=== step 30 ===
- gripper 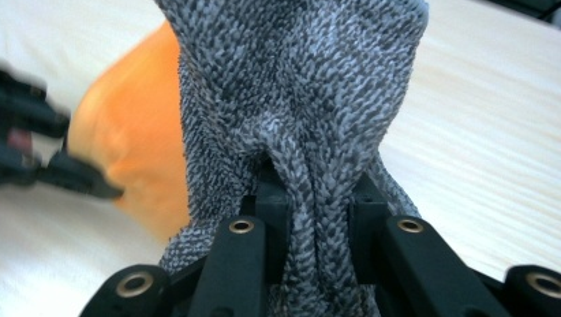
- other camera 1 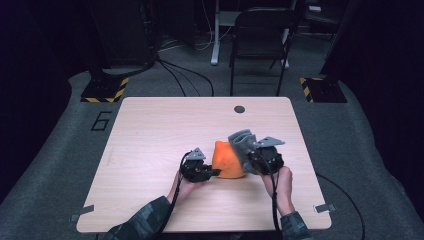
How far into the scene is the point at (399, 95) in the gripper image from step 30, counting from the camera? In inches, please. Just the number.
3.0
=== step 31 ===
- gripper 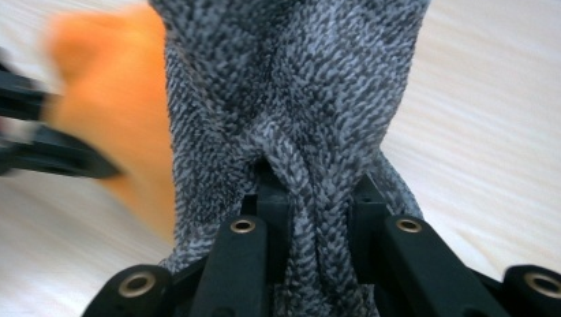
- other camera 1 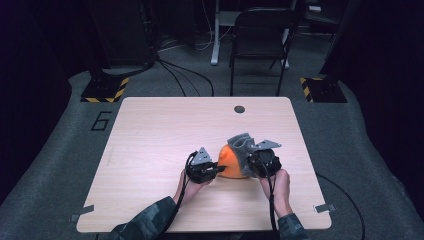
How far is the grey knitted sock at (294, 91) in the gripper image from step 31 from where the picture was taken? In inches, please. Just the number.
3.0
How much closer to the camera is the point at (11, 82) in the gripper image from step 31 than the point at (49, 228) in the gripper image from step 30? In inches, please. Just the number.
3.0
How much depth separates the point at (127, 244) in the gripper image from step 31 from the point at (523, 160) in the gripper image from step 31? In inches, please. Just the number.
2.0
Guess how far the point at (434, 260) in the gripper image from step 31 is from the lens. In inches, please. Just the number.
2.3
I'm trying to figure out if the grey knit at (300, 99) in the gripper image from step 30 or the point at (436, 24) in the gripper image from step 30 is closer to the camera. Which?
grey knit at (300, 99) in the gripper image from step 30
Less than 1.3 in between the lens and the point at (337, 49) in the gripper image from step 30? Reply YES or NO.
NO
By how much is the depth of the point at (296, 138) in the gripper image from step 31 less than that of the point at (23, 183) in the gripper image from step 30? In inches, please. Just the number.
2.7
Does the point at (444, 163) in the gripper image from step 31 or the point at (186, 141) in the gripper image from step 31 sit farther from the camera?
point at (444, 163) in the gripper image from step 31
